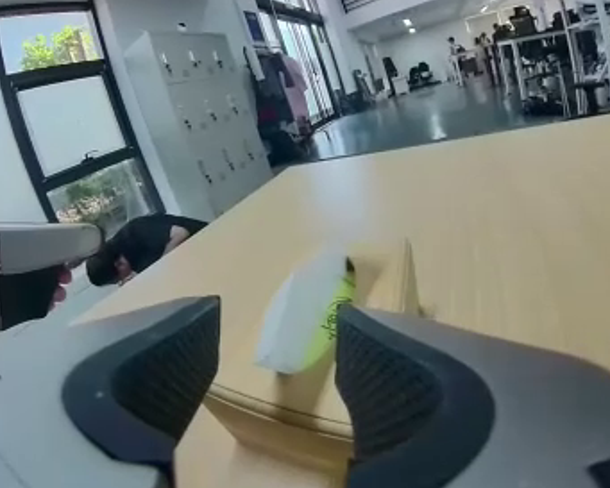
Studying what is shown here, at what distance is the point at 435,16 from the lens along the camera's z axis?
3141 millimetres

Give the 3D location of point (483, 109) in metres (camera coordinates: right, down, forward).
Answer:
(1.953, -1.317, 2.365)

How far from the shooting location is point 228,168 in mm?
2032

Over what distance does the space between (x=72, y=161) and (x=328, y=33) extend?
13.929 ft

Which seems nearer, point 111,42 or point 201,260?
point 201,260

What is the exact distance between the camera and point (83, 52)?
142.6 cm

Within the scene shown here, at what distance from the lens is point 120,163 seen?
197.3 centimetres

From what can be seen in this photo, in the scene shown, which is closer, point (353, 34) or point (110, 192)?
point (110, 192)

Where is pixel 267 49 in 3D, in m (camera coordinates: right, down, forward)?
(-0.470, -2.490, 2.857)

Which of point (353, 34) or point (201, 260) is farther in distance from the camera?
point (353, 34)

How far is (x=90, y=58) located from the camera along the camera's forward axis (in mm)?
1487

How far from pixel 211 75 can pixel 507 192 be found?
216.7 centimetres

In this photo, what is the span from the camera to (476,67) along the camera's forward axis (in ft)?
11.610

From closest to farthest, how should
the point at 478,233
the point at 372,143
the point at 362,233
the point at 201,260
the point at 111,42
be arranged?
the point at 478,233, the point at 362,233, the point at 201,260, the point at 111,42, the point at 372,143

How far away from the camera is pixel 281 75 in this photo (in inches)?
107.21

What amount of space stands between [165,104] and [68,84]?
89.4 centimetres

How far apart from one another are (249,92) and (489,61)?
3.890 m

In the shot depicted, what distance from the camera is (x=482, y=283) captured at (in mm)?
257

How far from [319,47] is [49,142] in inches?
161.27

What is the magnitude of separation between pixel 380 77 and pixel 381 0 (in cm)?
131.4

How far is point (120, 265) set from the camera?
3.881 ft

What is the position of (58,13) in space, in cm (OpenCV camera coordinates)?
(-202.1, -171.9, 113.4)

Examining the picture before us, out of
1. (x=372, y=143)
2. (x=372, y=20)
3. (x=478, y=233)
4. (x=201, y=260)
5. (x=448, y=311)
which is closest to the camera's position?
(x=448, y=311)
